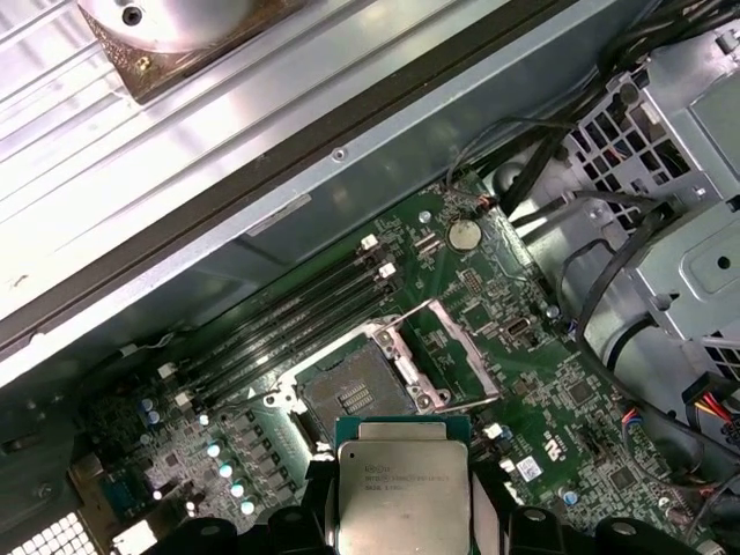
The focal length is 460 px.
1. Estimate how far from the lens pixel [482, 66] is. [cm] Format: JSON
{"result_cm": 14.9}
2. Give me the depth of pixel [544, 243]. [cm] Format: JSON
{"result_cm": 30.7}
3. Find the distance between pixel [483, 311] and the camera. [cm] Format: JSON
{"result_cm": 29.2}
4. What is the depth value of pixel [635, 308] in cm? Format: JSON
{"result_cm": 30.0}
5. Pick the nearer of pixel [407, 128] and pixel [696, 222]. Format: JSON
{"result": "pixel [407, 128]"}
6. What's the depth to pixel [456, 537] in cm? Format: JSON
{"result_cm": 13.9}
7. Pixel [544, 243] to pixel [482, 66], how far in cm? Format: JSON
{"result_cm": 18.2}
